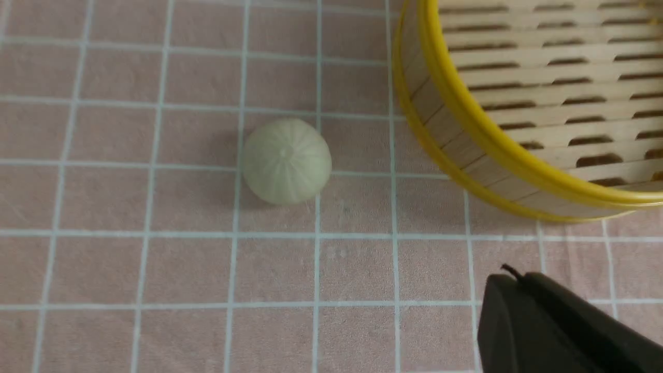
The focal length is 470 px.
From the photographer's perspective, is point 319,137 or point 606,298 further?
point 606,298

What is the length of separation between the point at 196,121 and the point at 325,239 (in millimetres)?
106

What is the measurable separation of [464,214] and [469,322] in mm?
66

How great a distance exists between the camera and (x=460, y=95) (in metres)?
0.244

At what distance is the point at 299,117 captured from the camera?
295 mm

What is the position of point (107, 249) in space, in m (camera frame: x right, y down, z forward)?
(-0.126, 0.032, 0.261)

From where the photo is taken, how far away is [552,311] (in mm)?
97

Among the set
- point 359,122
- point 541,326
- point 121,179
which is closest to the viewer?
point 541,326

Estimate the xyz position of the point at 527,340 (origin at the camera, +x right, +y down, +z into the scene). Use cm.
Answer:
(3.6, 2.8, 8.8)

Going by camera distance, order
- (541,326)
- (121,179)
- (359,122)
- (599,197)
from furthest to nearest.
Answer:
1. (359,122)
2. (121,179)
3. (599,197)
4. (541,326)

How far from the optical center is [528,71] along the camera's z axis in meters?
0.299

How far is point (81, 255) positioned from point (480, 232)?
235 mm

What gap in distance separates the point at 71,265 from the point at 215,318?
83 mm

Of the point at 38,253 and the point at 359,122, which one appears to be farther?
the point at 359,122

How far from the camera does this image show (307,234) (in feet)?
0.919

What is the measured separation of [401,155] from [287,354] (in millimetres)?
139

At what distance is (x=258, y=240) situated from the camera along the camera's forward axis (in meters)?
0.275

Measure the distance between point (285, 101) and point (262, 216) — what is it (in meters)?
0.075

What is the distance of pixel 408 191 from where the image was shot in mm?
295

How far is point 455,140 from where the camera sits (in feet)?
0.886

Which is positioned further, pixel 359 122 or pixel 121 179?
pixel 359 122

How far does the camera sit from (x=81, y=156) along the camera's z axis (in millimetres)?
269

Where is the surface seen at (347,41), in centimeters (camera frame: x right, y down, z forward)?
(0.9, -10.0, 31.2)
